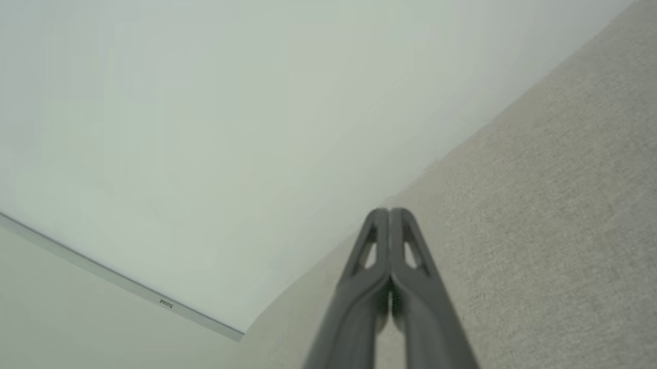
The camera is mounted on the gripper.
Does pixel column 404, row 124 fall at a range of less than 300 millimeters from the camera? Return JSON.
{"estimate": false}
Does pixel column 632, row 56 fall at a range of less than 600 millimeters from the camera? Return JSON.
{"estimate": true}
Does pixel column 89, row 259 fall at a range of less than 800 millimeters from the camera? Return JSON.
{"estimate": false}
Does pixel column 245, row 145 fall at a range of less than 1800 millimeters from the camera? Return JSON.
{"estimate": true}
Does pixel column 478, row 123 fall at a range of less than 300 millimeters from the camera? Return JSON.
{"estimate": false}
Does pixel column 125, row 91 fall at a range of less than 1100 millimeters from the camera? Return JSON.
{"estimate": true}
